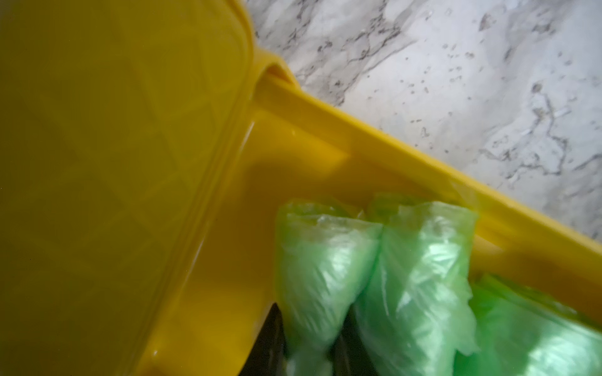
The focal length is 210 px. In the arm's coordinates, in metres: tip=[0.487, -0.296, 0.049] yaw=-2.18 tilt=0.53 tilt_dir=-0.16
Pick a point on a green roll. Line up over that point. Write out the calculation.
Green roll: pixel (313, 276)
Spot straight below the gripper: (304, 310)
Offset right in the image ~ 0.008 m
Offset up in the image ~ 0.023 m
Image right, in the arm's axes = (cos(yaw), sin(yaw)) = (cos(-2.18), sin(-2.18)) = (-0.572, -0.820)
Image up, in the arm's axes = (-sin(yaw), cos(yaw)) = (0.820, -0.572)
Move = offset right * image right + offset up * image up = 0.008 * (-0.572, -0.820) + 0.023 * (0.820, -0.572) = (0.014, -0.020) m
Target = tip + move = (0.487, -0.296) + (0.014, -0.020) = (0.501, -0.316) m
Distance to move = sqrt(0.014**2 + (-0.020)**2) = 0.024 m
Lined up to begin with (within 0.02 m)? 0.024 >= 0.02, so no
